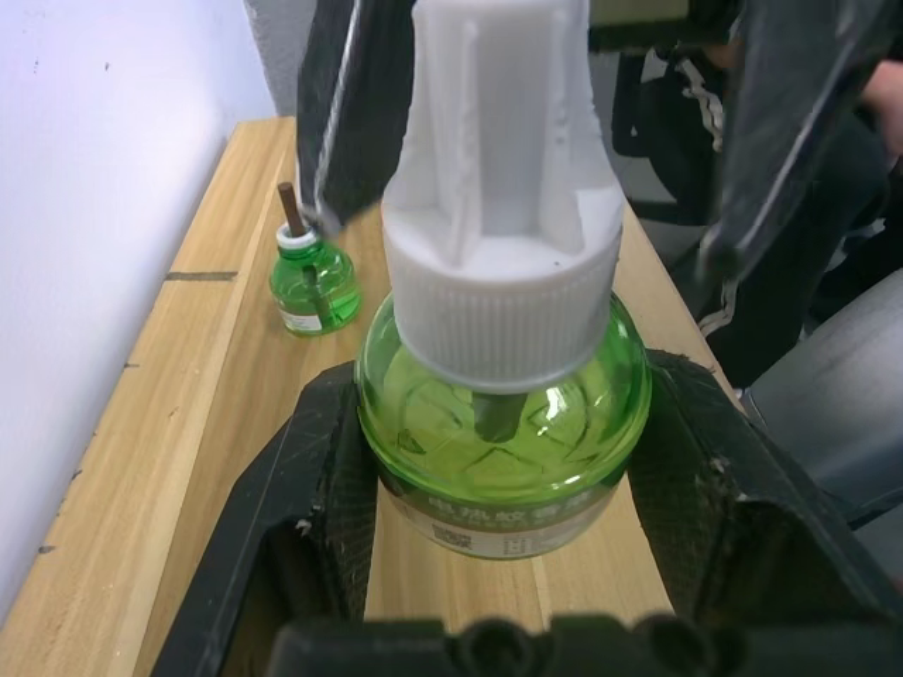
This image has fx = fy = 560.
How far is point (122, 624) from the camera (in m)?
0.188
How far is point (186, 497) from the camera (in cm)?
22.1
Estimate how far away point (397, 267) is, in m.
0.063
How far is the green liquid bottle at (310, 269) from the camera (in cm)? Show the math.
Actual size ≈ 4.9 cm
Edge pixels: (302, 236), (325, 331)
Apparent size = √((325 − 302)² + (331 − 236)²) = 98 px
Depth = focal length × actual size / apparent size = 560 × 4.9 / 98 = 28.0 cm
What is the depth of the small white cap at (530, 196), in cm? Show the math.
Actual size ≈ 2.6 cm
Edge pixels: (384, 196), (622, 196)
Apparent size = 622 − 384 = 238 px
Depth = focal length × actual size / apparent size = 560 × 2.6 / 238 = 6.1 cm
